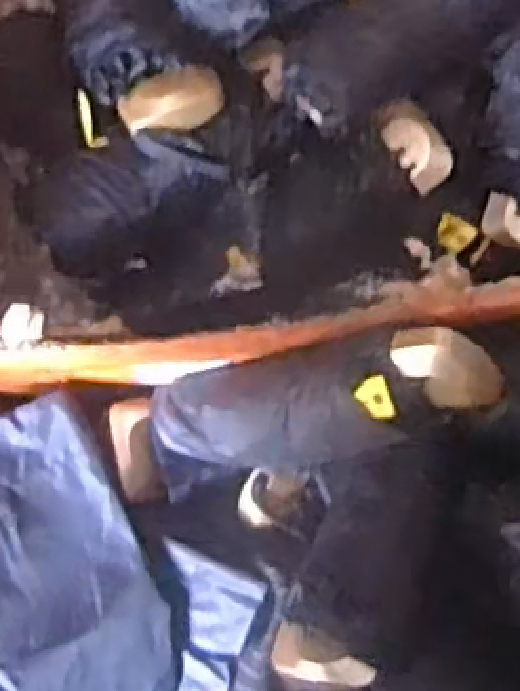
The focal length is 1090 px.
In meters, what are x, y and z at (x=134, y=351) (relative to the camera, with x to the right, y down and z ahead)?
(-0.056, 0.003, 0.487)

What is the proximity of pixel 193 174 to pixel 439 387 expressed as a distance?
0.645ft

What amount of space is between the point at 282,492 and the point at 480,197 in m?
0.20

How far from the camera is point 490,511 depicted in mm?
460

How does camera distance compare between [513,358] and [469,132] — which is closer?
[513,358]

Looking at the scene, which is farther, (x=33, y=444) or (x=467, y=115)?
(x=467, y=115)

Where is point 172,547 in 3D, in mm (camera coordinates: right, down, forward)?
(-43, 99, 529)

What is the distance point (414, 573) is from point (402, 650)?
1.30 inches

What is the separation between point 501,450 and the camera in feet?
1.51

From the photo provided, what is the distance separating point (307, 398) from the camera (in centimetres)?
46.4

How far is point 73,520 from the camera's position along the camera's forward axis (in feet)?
1.72

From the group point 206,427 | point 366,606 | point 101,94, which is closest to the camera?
point 366,606

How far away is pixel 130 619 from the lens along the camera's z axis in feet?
1.68

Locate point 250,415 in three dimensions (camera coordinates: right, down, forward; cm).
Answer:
(-0.4, 3.2, 49.0)

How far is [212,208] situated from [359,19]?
0.12 m

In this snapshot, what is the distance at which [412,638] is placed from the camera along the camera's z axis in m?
0.46

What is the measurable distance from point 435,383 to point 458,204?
19.0 centimetres

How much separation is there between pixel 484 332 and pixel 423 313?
28mm

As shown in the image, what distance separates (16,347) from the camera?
19.08 inches

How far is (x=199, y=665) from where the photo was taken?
0.53 meters

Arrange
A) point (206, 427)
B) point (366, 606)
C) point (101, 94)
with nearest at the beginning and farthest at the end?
1. point (366, 606)
2. point (206, 427)
3. point (101, 94)

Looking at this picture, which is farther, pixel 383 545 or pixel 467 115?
pixel 467 115

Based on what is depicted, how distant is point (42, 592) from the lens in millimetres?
516
